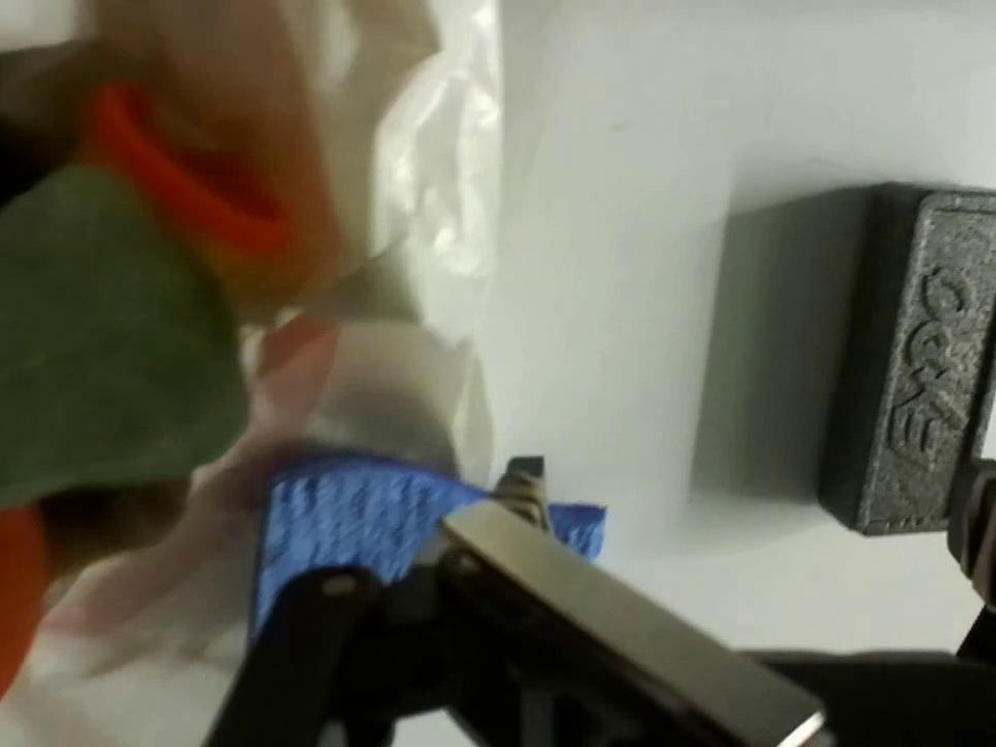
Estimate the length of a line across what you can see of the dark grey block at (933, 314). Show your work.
True span ≈ 12.7 cm
Opposite edges: (892, 532), (957, 187)
Span in the image = √((957 − 892)² + (532 − 187)²) = 351 px
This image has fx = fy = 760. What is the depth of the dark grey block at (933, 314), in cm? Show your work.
Depth = focal length × true span ÷ span in the image = 760 × 12.7 ÷ 351 = 27.5 cm
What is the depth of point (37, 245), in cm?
14.3
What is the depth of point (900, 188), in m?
0.263
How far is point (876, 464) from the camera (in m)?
0.277
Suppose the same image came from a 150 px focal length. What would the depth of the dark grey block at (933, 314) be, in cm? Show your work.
Depth = focal length × true span ÷ span in the image = 150 × 12.7 ÷ 351 = 5.4 cm
